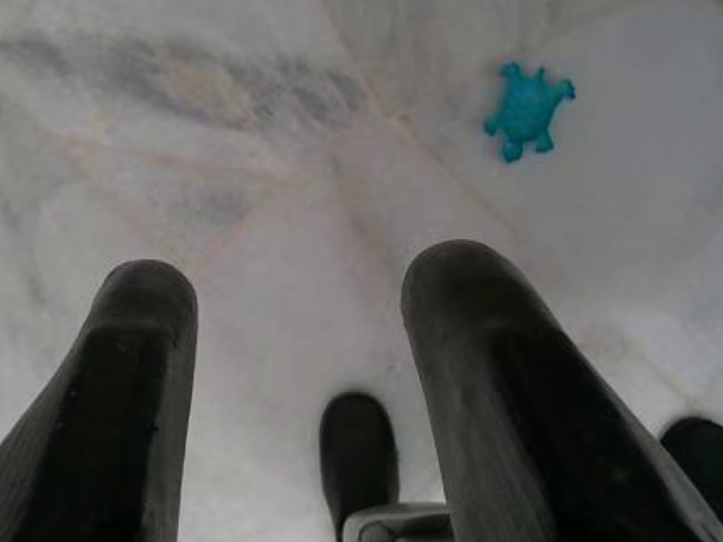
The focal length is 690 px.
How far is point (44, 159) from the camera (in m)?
0.68
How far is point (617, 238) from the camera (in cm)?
63.3
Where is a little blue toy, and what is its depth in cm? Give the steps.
Pixel: (531, 101)
Opposite edges: (514, 160), (543, 67)
Apparent span = √((543 − 514)² + (160 − 67)²) = 97 px
Physical span ≈ 9.1 cm
Depth = focal length × physical span ÷ apparent span = 690 × 9.1 ÷ 97 = 64.7 cm
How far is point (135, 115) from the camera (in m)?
0.68
